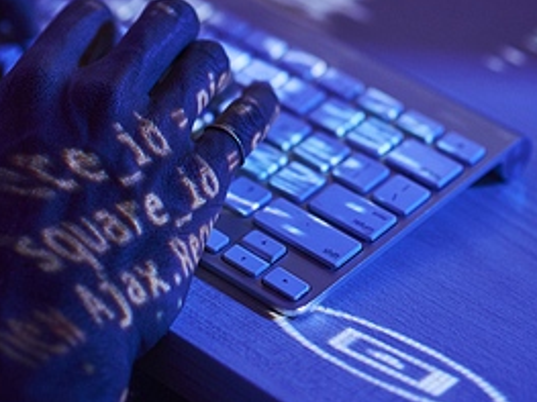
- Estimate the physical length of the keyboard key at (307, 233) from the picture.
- The estimate for the length of the keyboard key at (307, 233) is 4.0 centimeters.
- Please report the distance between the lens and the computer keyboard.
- Measured from the camera, the computer keyboard is 56.8 centimeters away.
